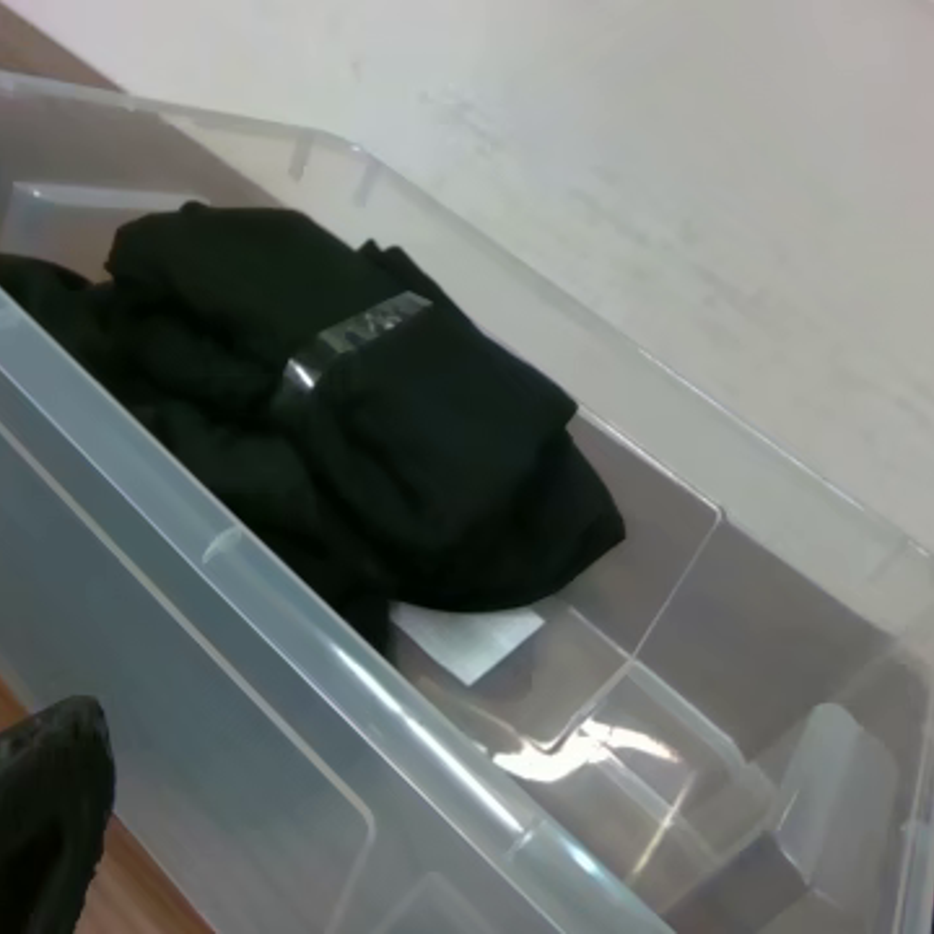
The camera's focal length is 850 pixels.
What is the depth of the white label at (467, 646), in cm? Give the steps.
Real span ≈ 2.7 cm
Opposite edges: (466, 683), (468, 616)
Span in the image = √((468 − 466)² + (683 − 616)²) = 67 px
Distance from the camera = focal length × real span ÷ span in the image = 850 × 2.7 ÷ 67 = 34.3 cm
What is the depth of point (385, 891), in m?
0.176
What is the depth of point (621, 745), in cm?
37.0
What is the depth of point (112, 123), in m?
0.339
